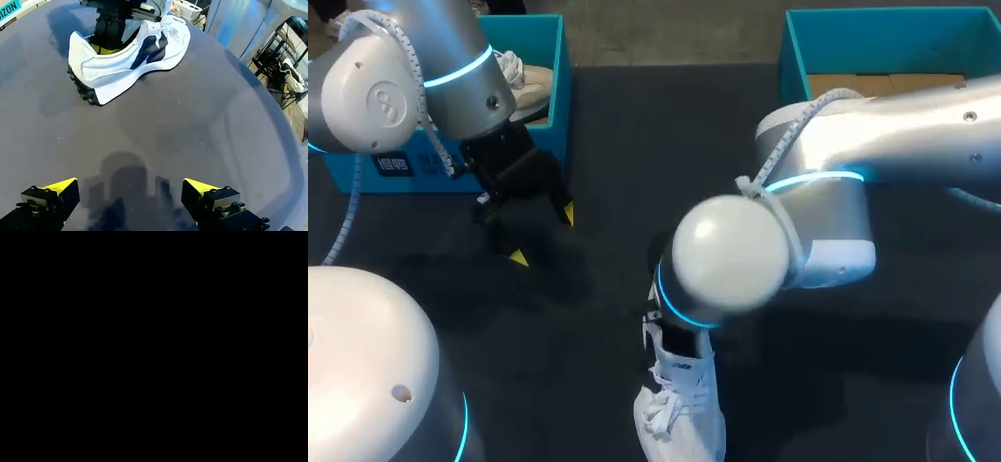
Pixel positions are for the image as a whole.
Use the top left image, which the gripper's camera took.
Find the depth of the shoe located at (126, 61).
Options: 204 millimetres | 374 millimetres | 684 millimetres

204 millimetres

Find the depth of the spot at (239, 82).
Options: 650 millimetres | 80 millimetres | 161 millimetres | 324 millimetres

324 millimetres

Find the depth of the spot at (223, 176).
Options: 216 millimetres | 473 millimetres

216 millimetres

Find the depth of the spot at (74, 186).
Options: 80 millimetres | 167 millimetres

80 millimetres

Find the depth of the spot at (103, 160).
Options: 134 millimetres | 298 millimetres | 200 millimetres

200 millimetres

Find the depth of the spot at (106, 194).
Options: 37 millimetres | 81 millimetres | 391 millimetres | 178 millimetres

178 millimetres

